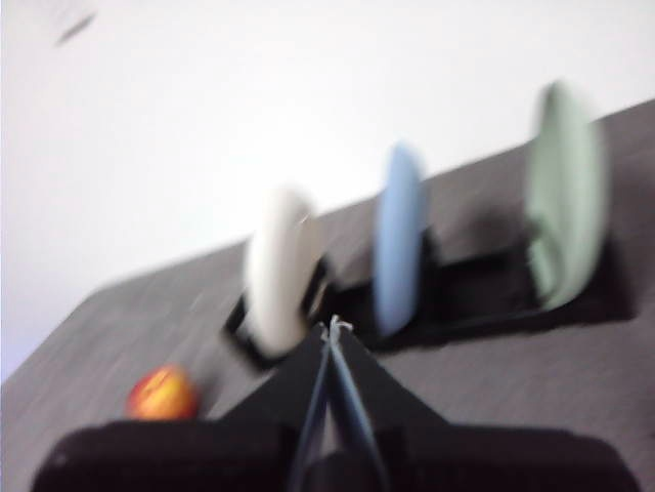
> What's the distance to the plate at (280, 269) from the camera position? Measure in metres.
0.447
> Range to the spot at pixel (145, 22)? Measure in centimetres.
74.1
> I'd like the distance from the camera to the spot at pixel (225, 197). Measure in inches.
35.5
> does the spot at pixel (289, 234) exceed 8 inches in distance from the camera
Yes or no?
Yes
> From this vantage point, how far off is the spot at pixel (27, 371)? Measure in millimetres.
875
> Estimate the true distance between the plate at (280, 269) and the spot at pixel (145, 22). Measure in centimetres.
54.2
